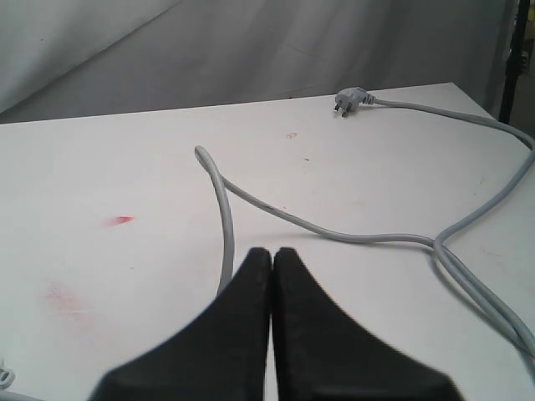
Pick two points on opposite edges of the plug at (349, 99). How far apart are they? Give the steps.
Real size ≈ 5.3 cm
Edges: (334, 107), (367, 92)
Apparent size = √((367 - 334)² + (107 - 92)²) = 36 px
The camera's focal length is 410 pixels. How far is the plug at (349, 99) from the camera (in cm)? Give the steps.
Depth = focal length × real size / apparent size = 410 × 5.3 / 36 = 60.4 cm
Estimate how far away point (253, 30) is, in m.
0.91
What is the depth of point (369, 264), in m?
0.37
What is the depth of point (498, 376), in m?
0.28
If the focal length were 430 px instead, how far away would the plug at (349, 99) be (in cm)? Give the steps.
Depth = focal length × real size / apparent size = 430 × 5.3 / 36 = 63.3 cm
